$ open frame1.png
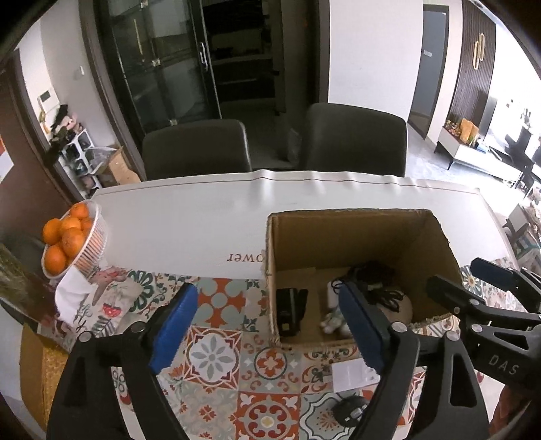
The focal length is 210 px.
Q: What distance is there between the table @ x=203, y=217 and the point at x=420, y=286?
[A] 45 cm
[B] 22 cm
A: [A]
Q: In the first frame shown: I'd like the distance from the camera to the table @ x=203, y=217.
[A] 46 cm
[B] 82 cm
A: [A]
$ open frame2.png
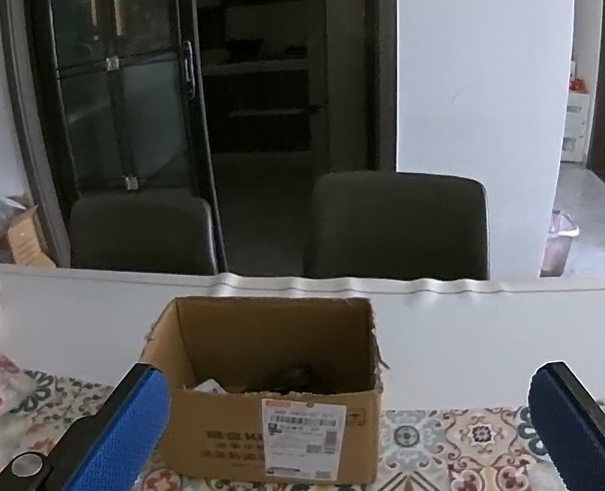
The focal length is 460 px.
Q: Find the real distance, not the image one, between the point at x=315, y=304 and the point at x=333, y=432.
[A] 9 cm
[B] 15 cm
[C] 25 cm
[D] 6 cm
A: [B]
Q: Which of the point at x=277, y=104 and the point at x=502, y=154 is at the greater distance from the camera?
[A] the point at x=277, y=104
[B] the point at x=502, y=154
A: [A]
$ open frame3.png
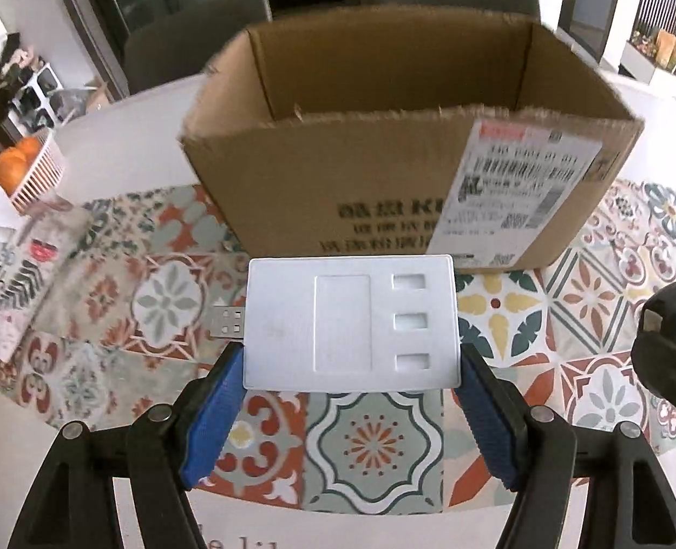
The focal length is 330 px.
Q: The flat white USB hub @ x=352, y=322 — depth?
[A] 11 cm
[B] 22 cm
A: [A]
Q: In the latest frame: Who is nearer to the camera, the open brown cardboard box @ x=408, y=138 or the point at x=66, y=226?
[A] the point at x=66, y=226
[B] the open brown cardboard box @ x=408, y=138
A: [B]
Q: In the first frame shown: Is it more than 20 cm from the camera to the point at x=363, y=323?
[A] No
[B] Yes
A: [A]
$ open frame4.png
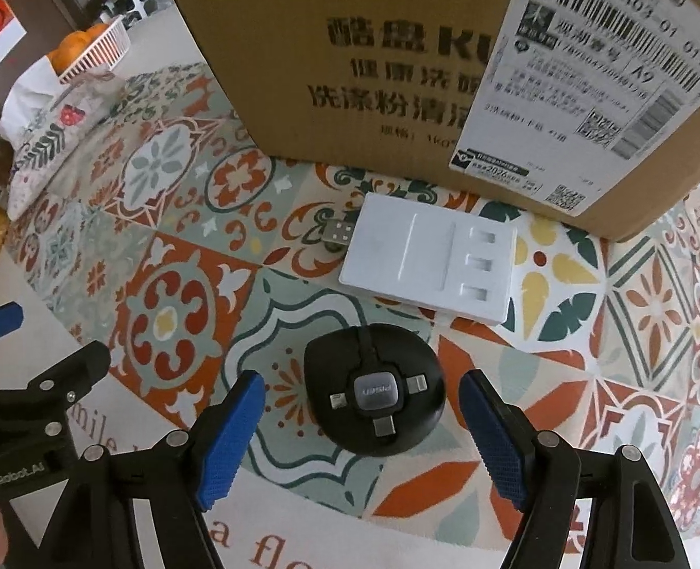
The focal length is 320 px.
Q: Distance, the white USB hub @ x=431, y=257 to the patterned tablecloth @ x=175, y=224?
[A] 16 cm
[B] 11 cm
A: [A]
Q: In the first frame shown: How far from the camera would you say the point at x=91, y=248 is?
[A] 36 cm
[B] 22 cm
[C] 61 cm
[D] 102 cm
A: [A]
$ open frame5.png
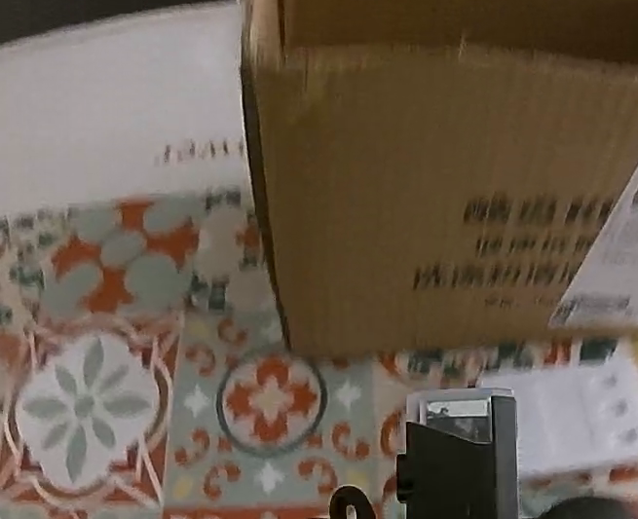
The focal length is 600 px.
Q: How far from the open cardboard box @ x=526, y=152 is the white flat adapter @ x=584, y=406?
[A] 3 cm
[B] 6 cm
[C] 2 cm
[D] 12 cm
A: [D]
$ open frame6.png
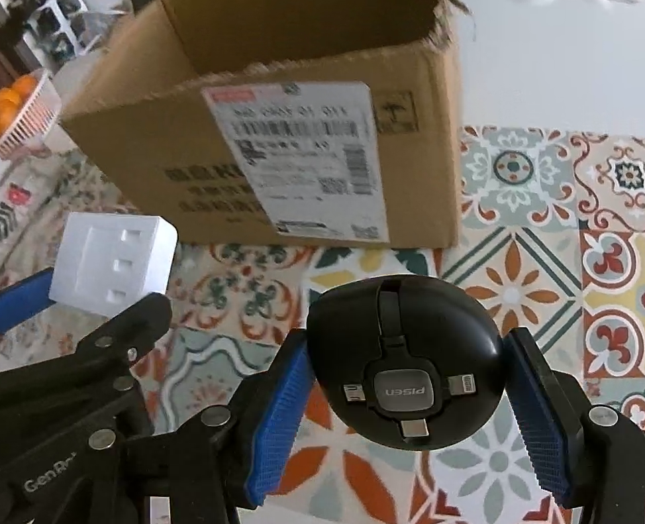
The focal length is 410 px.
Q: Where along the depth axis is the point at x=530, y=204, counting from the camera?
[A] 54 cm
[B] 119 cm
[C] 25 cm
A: [C]
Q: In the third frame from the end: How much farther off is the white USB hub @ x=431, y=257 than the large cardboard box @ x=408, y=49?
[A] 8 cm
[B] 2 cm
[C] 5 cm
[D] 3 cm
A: [C]
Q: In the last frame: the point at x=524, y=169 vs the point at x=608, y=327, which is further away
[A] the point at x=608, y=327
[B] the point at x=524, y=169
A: [B]
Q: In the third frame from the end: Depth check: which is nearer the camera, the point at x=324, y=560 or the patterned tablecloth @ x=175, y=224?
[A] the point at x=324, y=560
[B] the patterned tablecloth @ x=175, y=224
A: [A]
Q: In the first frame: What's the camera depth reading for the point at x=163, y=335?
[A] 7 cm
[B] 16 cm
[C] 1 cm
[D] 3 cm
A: [A]
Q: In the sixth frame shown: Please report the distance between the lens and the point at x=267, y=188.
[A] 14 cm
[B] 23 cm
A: [B]
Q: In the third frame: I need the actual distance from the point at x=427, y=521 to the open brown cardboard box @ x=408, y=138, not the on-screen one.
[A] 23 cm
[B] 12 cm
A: [A]
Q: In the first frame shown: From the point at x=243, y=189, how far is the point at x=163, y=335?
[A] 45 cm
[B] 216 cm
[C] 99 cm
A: [A]
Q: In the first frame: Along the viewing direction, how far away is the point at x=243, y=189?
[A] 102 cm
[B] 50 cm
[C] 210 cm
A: [B]
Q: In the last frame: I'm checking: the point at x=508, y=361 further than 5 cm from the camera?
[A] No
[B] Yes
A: [B]
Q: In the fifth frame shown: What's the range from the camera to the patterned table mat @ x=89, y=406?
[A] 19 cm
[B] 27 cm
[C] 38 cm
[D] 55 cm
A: [B]
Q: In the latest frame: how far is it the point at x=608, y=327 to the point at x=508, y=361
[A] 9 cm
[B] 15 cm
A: [B]
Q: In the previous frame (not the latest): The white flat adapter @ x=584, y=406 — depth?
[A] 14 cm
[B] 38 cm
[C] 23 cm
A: [C]
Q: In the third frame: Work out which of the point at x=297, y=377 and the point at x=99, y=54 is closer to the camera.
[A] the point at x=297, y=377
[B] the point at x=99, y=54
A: [A]
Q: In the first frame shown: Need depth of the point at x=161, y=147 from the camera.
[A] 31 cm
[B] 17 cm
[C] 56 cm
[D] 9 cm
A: [C]
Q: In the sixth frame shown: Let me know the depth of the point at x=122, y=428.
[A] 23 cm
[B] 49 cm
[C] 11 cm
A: [C]
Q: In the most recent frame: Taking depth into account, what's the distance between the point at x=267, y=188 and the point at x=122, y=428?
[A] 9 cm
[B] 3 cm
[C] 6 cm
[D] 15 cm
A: [D]
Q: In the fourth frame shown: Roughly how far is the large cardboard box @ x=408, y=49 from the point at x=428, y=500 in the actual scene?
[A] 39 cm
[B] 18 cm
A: [B]
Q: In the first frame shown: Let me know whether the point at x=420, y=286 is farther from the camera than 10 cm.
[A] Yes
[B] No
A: [A]
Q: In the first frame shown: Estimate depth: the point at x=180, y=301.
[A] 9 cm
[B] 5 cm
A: [A]
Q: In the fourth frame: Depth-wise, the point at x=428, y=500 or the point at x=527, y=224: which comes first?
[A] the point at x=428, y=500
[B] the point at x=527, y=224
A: [A]
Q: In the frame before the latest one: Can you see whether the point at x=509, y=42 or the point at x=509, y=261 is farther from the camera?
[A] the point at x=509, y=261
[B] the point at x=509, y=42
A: [B]
